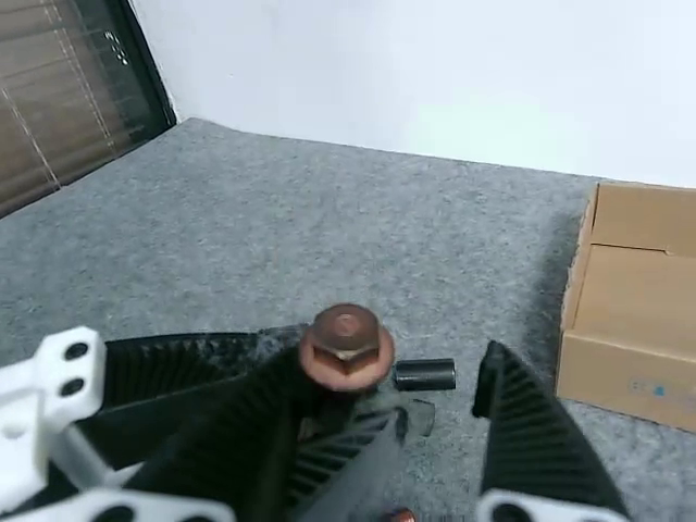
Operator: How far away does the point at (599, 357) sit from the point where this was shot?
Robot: 25.3cm
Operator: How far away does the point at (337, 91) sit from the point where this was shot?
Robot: 58.5cm
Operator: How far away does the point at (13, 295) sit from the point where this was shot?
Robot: 44.0cm
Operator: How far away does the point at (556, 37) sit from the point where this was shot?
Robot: 43.4cm
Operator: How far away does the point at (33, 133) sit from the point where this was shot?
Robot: 63.4cm
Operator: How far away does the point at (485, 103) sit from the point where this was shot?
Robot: 50.4cm
